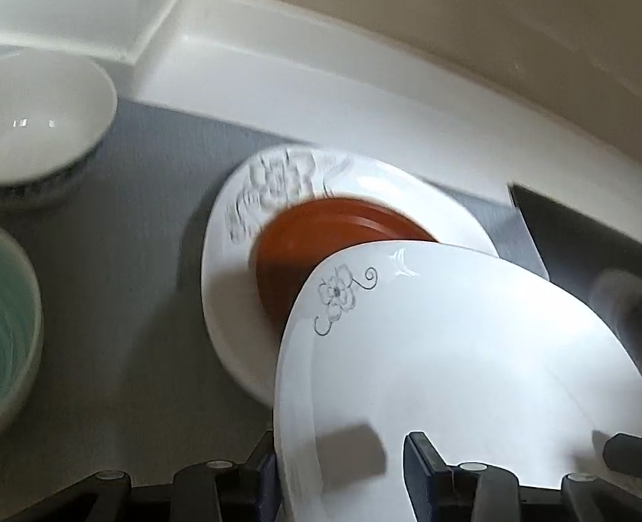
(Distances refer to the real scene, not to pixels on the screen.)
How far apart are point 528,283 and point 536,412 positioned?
5.8cm

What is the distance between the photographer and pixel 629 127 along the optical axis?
0.509 m

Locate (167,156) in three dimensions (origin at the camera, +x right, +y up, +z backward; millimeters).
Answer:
(-108, 76, -338)

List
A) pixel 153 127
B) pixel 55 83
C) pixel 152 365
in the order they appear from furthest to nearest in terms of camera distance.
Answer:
pixel 153 127
pixel 55 83
pixel 152 365

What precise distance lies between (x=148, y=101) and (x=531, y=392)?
1.129 ft

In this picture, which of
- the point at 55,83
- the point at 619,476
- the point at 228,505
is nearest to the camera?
the point at 228,505

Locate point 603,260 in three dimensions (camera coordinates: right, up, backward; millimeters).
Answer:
(297, 8, -469)

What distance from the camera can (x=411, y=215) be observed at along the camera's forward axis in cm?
36.2

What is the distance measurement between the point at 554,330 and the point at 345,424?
4.46 inches

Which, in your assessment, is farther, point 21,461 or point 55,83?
point 55,83

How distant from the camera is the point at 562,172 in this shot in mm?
542

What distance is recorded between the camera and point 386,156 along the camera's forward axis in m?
0.435

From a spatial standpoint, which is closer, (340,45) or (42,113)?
(42,113)

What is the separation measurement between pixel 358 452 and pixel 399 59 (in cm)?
41.2

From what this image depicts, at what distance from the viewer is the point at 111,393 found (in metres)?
0.237

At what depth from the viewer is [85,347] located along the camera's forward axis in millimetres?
246

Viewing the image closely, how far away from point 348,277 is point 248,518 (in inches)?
4.14

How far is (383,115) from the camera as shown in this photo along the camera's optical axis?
471 millimetres

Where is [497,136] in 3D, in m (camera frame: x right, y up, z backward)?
(0.194, 0.143, -0.521)

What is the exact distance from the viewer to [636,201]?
57.2 cm

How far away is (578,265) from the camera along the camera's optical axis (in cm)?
44.4

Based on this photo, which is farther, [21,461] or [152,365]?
[152,365]

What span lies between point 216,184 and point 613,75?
0.438 m
